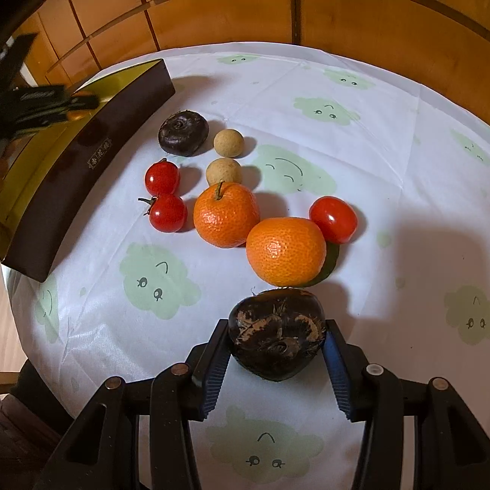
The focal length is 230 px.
[request] Identify the one closer to the camera: the cherry tomato @ (336, 220) or the dark fruit @ (277, 329).
[reply] The dark fruit.
[request] Can you tell whether the dark fruit @ (277, 329) is broader than 110 mm?
[reply] No.
[request] how far is it the dark fruit @ (277, 329) to the cherry tomato @ (336, 220)
[reply] 72 mm.
